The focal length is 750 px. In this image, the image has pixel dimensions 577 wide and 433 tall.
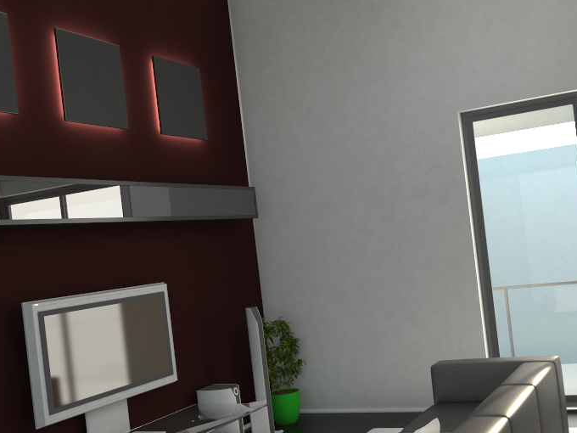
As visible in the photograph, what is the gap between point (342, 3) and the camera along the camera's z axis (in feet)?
23.8

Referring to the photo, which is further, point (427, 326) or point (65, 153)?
point (427, 326)

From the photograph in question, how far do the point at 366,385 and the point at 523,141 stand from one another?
272 centimetres

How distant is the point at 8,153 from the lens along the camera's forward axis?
16.8ft

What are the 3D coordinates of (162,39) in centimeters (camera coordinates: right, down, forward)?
(-111, -156, 679)

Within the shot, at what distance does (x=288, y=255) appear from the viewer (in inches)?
298

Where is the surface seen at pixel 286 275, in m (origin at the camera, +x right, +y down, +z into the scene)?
(-0.02, 0.60, 7.59)

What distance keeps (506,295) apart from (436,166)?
52.1 inches

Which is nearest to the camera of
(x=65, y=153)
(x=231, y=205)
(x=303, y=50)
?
(x=65, y=153)

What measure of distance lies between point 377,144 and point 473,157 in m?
0.91

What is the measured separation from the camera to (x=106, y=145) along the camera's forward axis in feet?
19.6

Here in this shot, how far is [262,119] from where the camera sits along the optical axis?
770cm

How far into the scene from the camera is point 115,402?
5574 millimetres

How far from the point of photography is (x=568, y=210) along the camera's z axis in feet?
21.0

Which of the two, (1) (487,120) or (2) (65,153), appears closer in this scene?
(2) (65,153)

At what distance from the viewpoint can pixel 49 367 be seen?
4.92 m

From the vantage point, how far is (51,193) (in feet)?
16.4

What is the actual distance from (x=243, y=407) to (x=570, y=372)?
285 centimetres

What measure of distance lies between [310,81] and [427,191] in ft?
5.30

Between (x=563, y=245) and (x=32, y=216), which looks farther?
(x=563, y=245)

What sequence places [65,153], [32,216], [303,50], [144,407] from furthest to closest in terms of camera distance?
1. [303,50]
2. [144,407]
3. [65,153]
4. [32,216]

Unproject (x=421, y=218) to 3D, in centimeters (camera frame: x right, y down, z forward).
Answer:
(123, 2, 691)

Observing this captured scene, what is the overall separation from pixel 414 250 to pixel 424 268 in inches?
7.8
